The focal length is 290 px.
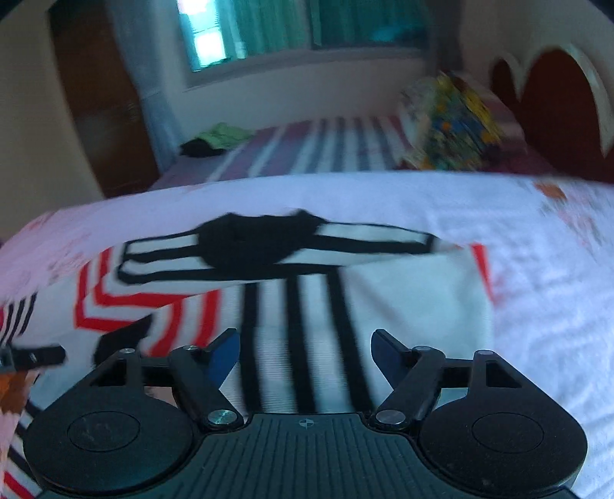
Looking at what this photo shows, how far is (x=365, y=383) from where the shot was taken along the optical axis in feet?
0.59

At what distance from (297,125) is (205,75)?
0.73 meters

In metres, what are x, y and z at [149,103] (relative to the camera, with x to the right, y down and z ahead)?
(-1.027, -1.057, 1.431)

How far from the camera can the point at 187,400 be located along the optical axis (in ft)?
0.21

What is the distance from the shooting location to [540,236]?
0.851 ft

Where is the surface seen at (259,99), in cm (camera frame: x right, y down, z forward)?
(-29.8, -102.7, 153.6)

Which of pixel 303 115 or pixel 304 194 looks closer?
pixel 304 194

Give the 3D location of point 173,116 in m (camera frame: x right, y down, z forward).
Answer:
(-0.919, -1.024, 1.611)

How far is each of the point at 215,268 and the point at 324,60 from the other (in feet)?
5.36

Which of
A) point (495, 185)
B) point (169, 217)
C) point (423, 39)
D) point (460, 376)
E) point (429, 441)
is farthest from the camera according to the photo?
point (423, 39)

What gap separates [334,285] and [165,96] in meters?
1.98

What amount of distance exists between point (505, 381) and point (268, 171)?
1.17 metres

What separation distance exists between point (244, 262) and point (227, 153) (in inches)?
50.83

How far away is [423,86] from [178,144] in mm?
1573

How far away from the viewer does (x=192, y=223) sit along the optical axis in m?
0.39

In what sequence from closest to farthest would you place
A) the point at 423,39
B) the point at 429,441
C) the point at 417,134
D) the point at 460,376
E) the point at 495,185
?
the point at 429,441 → the point at 460,376 → the point at 495,185 → the point at 417,134 → the point at 423,39

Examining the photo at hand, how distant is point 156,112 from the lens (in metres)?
1.50

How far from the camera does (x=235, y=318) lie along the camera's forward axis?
237 mm

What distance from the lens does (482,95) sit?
2.857 ft

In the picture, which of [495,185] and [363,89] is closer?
[495,185]

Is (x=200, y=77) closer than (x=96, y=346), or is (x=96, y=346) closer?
(x=96, y=346)

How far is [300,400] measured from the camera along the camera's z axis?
0.580ft

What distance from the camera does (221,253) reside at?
31.0cm
